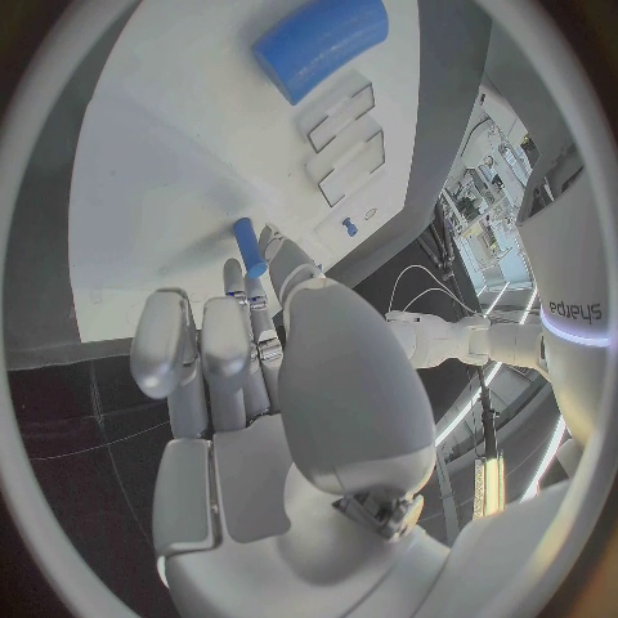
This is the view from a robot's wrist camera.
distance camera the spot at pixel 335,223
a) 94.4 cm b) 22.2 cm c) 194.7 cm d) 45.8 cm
b) 22.2 cm
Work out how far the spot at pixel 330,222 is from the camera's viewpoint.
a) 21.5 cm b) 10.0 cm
a) 21.5 cm
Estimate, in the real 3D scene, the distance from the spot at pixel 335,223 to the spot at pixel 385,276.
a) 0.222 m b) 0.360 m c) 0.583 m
c) 0.583 m
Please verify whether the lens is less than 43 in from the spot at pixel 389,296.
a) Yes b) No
a) Yes
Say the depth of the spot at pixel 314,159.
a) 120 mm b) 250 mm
a) 120 mm
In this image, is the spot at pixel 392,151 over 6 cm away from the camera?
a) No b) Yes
b) Yes
